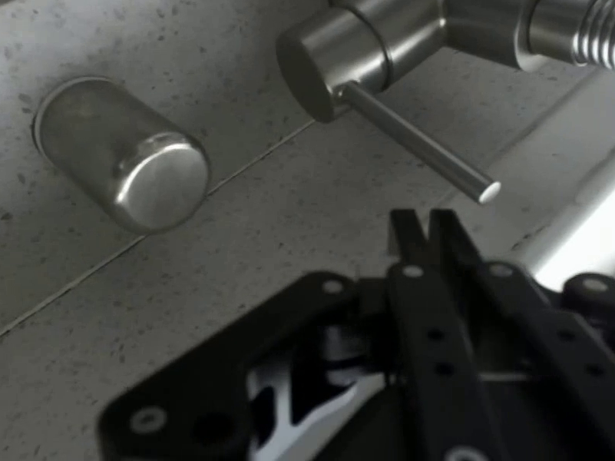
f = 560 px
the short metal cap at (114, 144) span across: 3.9 cm.
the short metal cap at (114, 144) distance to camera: 20.2 cm.
